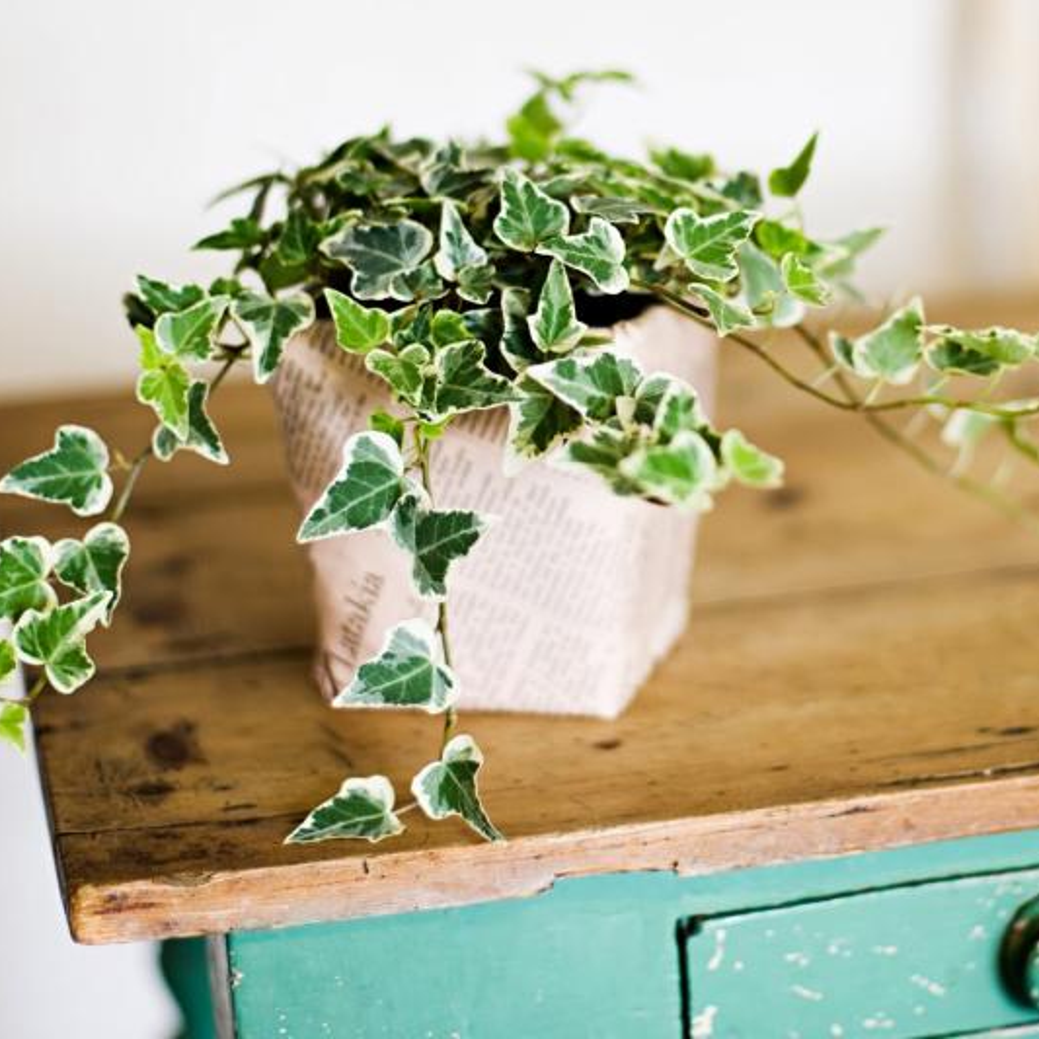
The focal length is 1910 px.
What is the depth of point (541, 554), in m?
0.78
